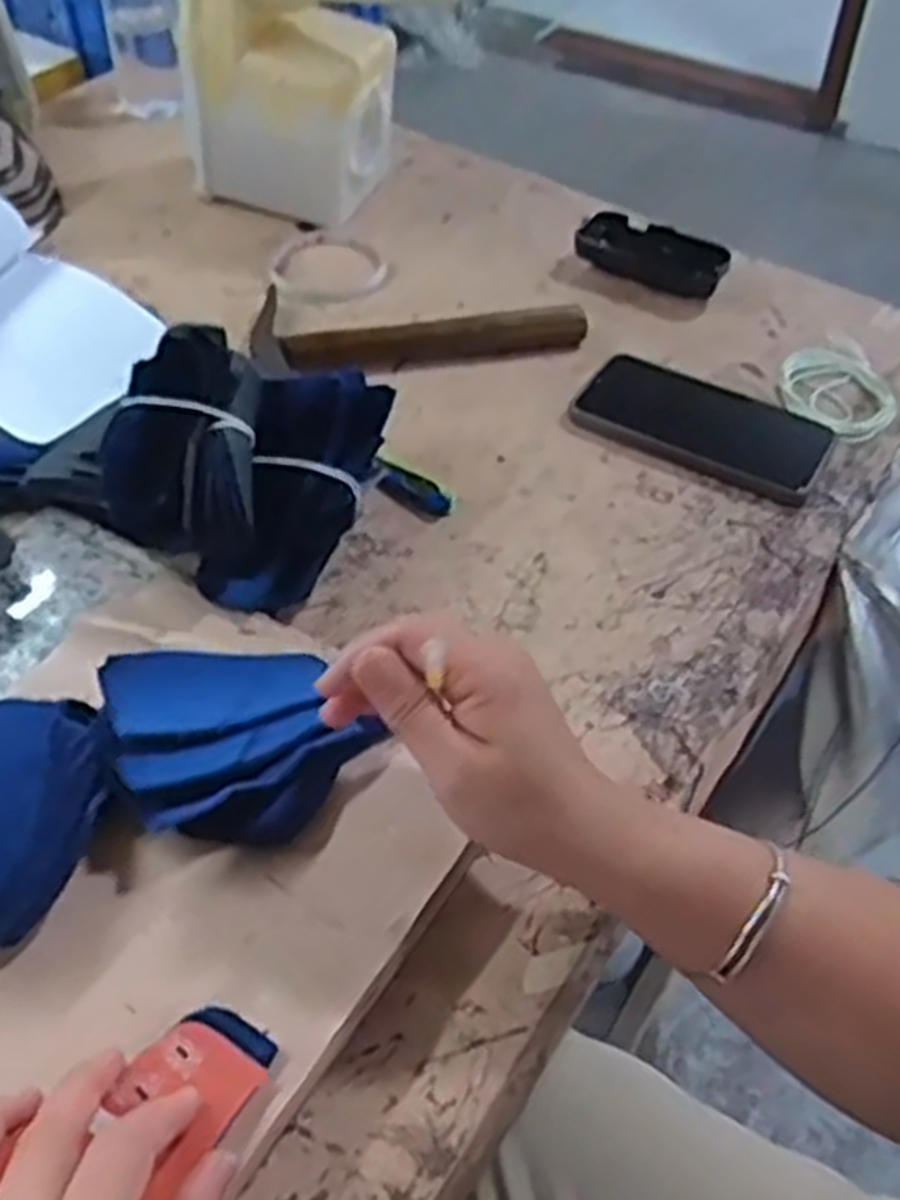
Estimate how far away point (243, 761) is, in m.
0.455
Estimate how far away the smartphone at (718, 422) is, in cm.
68.5
